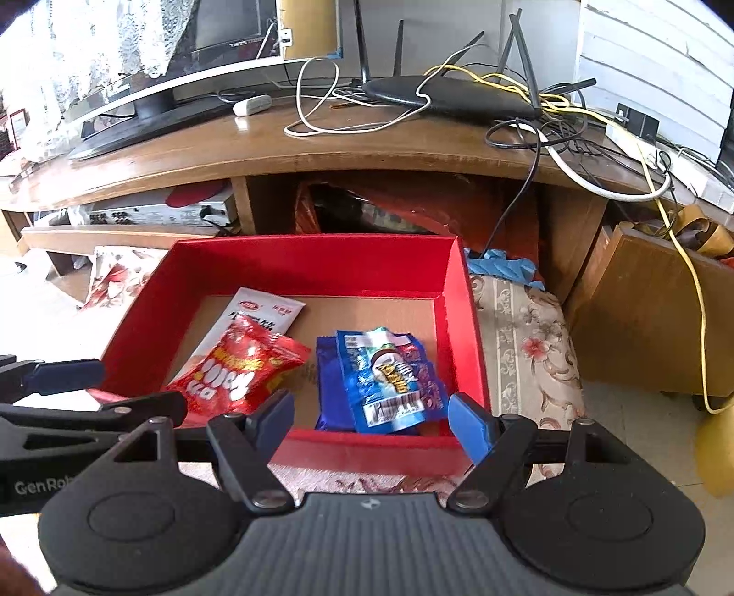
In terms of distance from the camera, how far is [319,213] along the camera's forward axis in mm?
402

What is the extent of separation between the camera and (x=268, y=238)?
0.298 m

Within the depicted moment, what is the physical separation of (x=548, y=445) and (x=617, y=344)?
36.7 cm

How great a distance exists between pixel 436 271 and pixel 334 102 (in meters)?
0.325

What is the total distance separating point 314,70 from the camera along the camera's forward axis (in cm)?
56.8

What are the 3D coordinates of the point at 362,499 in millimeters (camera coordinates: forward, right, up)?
(57, -1, -33)

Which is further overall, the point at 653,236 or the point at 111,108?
the point at 111,108

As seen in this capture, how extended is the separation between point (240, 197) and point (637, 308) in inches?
18.51

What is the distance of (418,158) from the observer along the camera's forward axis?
28.0cm

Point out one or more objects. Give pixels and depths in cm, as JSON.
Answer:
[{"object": "brown box", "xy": [642, 312], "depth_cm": 29.8}, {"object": "white snack packet", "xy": [266, 309], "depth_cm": 30.4}, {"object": "red box", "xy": [317, 261], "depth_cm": 31.2}, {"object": "light blue packet", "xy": [385, 380], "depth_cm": 23.9}, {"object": "red snack bag", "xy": [242, 366], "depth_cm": 24.2}, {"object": "dark blue packet", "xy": [328, 390], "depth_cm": 25.0}]

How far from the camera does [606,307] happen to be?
12.33 inches

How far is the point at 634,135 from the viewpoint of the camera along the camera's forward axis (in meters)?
0.341

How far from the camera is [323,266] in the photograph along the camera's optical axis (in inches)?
12.39

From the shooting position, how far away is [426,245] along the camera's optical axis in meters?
0.293

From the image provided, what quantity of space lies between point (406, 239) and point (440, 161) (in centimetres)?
7.9

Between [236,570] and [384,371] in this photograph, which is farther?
[384,371]

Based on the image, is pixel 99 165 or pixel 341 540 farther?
pixel 99 165

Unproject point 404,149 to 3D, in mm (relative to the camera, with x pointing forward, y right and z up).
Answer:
(283, 32, 154)
